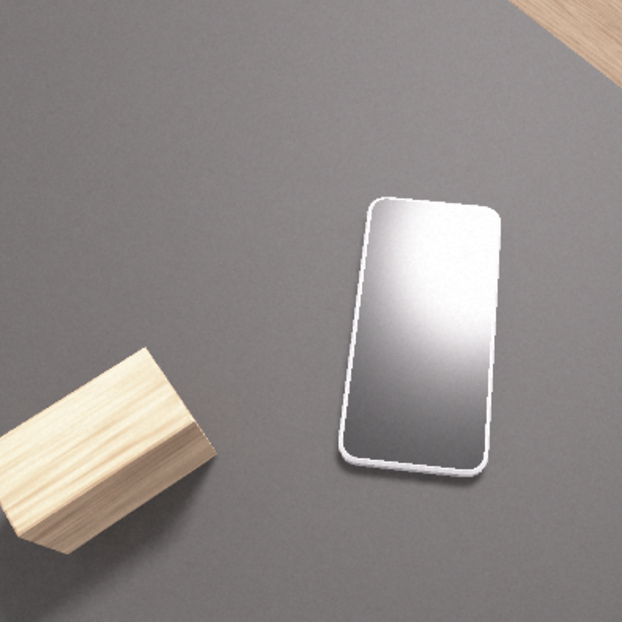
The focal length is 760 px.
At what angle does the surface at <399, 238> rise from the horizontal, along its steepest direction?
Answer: Approx. 0 degrees.
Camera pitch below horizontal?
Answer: Approx. 65 degrees.
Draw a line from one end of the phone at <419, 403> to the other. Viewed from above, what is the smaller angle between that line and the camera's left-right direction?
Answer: Approx. 82 degrees.
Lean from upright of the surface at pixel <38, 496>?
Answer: Approx. 90 degrees.
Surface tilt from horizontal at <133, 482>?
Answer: Approx. 90 degrees.
